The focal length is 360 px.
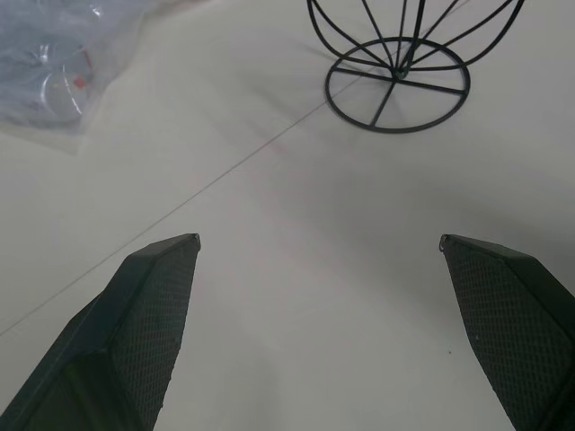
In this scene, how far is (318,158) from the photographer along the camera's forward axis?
0.290 metres

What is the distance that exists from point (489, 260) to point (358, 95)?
268 mm

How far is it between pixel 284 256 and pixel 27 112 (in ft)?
1.038

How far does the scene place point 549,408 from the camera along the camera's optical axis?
62 millimetres

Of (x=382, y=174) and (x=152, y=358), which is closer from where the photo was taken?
(x=152, y=358)

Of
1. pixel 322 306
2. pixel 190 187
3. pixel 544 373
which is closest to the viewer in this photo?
pixel 544 373

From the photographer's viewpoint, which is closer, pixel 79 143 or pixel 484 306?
pixel 484 306

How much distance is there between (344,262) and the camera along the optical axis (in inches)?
9.25

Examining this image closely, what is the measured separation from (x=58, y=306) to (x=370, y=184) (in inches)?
9.76

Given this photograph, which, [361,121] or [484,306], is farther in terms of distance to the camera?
[361,121]

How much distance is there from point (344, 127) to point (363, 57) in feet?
0.298

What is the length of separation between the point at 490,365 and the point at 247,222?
20.6 cm

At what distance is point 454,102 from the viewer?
295 millimetres

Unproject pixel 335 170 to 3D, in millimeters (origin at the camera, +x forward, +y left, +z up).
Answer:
(281, -38, 37)

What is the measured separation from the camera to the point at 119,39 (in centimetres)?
40.7

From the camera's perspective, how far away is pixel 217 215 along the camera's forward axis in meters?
0.275

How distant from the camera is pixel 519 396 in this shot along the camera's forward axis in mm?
69

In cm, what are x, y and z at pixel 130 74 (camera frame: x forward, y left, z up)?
(39.0, 17.4, 15.8)

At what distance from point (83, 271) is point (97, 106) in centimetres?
19.0

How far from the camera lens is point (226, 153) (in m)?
0.309

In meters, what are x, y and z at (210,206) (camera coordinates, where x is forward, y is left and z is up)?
(0.280, 0.061, 0.008)

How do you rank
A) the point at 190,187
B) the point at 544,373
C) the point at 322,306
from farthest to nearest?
the point at 190,187 > the point at 322,306 > the point at 544,373

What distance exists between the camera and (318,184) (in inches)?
10.89
